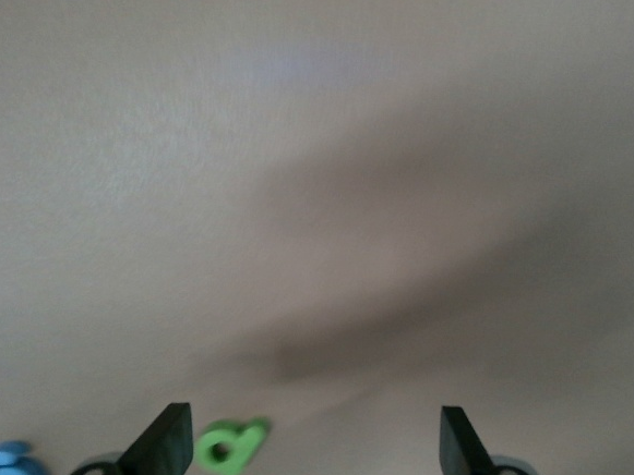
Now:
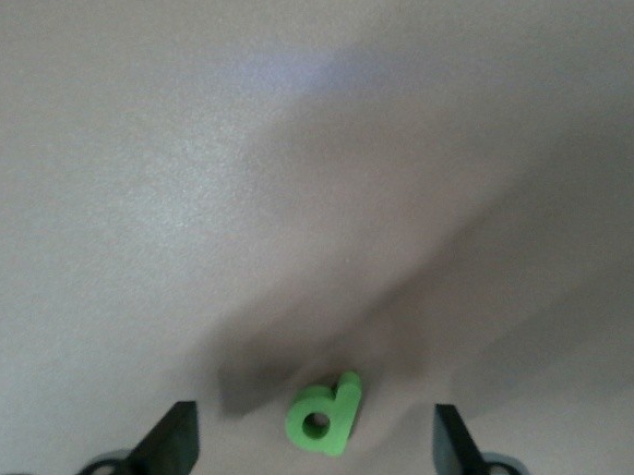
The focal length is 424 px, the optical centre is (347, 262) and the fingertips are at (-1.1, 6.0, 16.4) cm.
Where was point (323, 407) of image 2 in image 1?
[230, 439]
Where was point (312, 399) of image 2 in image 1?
[224, 431]
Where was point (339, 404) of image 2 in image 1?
[244, 441]
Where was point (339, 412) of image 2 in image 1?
[242, 447]
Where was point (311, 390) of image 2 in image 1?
[224, 424]
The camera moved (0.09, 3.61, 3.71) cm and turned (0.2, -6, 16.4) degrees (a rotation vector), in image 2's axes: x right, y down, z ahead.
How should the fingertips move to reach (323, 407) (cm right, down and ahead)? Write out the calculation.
Same point in image 1: (230, 439)
Lens distortion: small
With the camera's turn undone = (230, 439) rotated by (-0.2, 6, -16.4) degrees = (329, 457)
Parallax in y = 457 − 407 = 50 px
Pixels from centre = 457 − 262 = 195 px
Depth = (focal length × move down − pixels from centre × move ahead) / parallax = (424 × 3.61 − 195 × 3.71) / 50 = (1530.64 − 723.45) / 50 = 807.19 / 50 = 16.1 cm
Right of the camera = (x − centre x) × depth / focal length = (323 − 347) × 16.1 / 424 = -0.9 cm
Down from the camera = (y − centre y) × depth / focal length = (407 − 262) × 16.1 / 424 = 5.5 cm
From the fingertips = (right, down, depth) − fingertips = (-0.9, 5.5, 16.1) − (-1.1, 6.0, 16.4) = (0.2, -0.5, -0.3) cm
Between the fingers? yes
